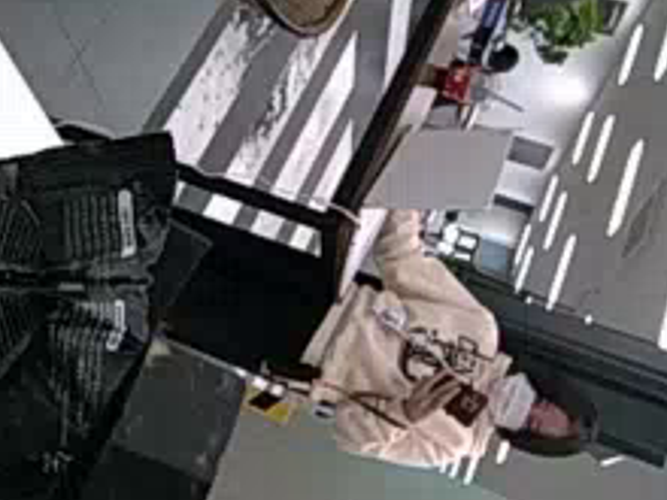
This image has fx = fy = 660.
How far does the point at (601, 71) lie from the point of view of this shot? approx. 31.6 feet
Tell me the distance from the viewpoint to the point at (231, 113). approx. 10.1 feet
How far away does the point at (250, 298) sit from the point where this was shot? approx. 5.9 feet
Okay, how far behind the point at (486, 374) does the point at (219, 134) sit? approx. 4.4 feet
depth from camera for the point at (532, 377) approx. 5.8 feet
Compute the depth of the point at (607, 437) in camera coordinates. approx. 5.8 feet
